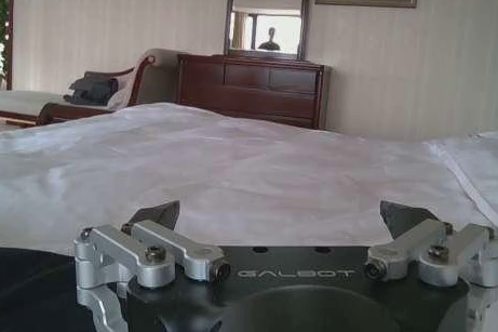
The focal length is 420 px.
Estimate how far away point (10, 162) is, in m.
0.751
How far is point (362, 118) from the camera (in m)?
3.507
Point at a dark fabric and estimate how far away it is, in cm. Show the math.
Pixel: (91, 90)
Edge pixels: (71, 89), (116, 91)
Size in the image = √((116 - 71)² + (91 - 89)²) = 45 px
Physical size ≈ 38.5 cm
Depth = focal length · physical size / size in the image = 420 · 38.5 / 45 = 359.3 cm
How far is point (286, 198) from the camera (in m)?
0.715
